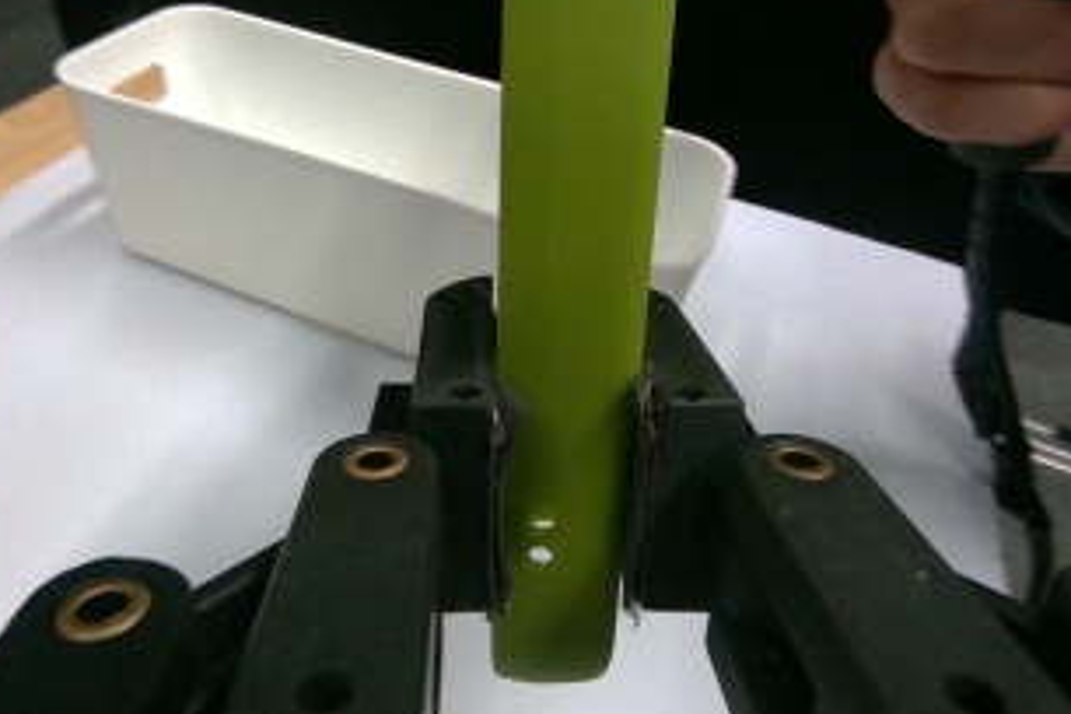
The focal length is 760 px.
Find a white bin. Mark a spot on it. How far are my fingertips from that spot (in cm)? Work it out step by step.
Where the fingertips would meet: at (537, 370), depth ≈ 11.4 cm
White bin: at (267, 218), depth ≈ 31.4 cm
Forward = object depth - fingertip depth = 31.4 - 11.4 = 20.0 cm
Right of the fingertips ≈ -9.4 cm
Down from the fingertips ≈ -4.9 cm
Distance = √(forward² + right² + down²) = √(20.0² + (-9.4)² + (-4.9)²) = 22.6 cm
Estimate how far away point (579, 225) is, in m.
0.079
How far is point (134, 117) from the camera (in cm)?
30.5
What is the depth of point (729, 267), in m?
0.419
